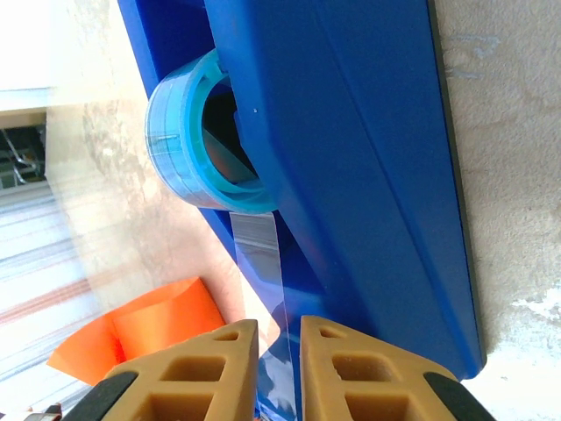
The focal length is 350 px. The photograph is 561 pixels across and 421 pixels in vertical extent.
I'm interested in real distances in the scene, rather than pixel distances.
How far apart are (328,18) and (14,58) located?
1.893ft

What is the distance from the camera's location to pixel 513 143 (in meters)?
0.093

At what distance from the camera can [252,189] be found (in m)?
0.080

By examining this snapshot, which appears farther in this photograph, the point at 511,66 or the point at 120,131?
the point at 120,131

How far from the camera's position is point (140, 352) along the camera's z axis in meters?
0.239

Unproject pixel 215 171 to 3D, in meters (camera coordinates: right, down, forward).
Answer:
(-0.014, -0.008, 0.075)

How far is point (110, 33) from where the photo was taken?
0.914 feet

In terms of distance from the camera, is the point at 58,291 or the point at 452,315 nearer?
the point at 452,315

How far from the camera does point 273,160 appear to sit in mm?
69

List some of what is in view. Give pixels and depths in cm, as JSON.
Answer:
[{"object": "paper", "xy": [149, 329], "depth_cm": 23.3}, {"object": "dispenser", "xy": [351, 158], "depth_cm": 7.7}]

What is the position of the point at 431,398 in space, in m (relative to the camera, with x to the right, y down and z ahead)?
(0.025, 0.031, 0.056)

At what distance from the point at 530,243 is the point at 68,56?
1.510 feet

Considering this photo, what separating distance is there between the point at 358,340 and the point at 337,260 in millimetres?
18

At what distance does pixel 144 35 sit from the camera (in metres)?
0.090

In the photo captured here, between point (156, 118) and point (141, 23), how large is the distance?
0.104 ft

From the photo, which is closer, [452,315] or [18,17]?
[452,315]

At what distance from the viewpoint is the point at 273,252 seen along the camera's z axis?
0.091m

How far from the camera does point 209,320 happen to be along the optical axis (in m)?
0.257
